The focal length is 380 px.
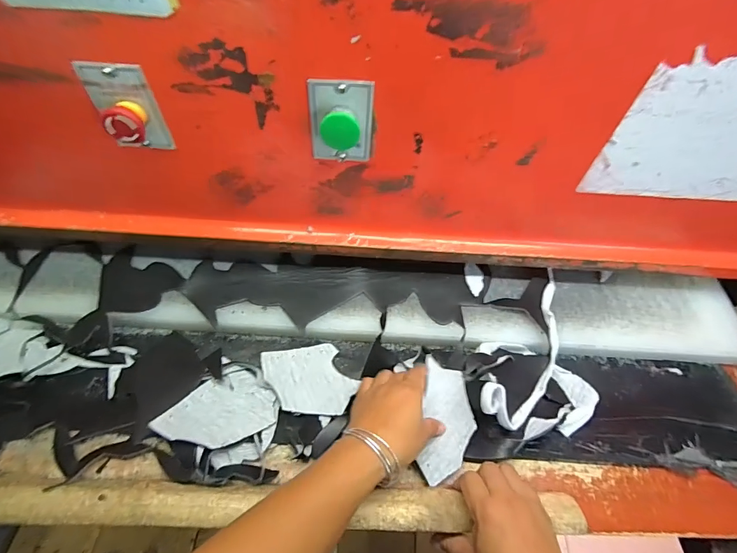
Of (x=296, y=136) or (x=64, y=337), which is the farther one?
(x=64, y=337)

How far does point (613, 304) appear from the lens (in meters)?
0.566

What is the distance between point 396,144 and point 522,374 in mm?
337

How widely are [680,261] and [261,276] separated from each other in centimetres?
58.8

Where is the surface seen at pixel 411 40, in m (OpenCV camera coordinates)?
(0.036, -0.197, 0.321)

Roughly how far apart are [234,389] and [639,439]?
0.511 metres

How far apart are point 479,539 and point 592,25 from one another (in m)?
0.448

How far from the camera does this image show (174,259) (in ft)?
1.875

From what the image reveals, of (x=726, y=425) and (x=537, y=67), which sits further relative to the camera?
(x=726, y=425)

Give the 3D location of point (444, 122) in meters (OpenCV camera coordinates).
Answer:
(0.076, -0.155, 0.386)

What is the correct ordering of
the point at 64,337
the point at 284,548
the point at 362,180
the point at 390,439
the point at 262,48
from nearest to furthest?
the point at 284,548 → the point at 262,48 → the point at 390,439 → the point at 362,180 → the point at 64,337

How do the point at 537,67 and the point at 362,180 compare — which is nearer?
the point at 537,67

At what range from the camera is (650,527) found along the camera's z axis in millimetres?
428

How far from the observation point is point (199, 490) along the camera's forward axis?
1.311 feet

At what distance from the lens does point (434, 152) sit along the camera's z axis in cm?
41.7

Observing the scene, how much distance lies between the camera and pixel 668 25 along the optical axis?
302 mm

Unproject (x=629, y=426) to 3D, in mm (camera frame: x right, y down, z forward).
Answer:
(330, 190, 486)

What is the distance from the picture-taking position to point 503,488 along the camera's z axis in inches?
14.87

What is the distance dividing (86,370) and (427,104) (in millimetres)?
527

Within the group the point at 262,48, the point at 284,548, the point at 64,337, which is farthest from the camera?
the point at 64,337

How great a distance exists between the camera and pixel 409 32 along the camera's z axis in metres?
0.317

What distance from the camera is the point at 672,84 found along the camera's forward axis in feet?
1.130

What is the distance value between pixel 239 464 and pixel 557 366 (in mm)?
432
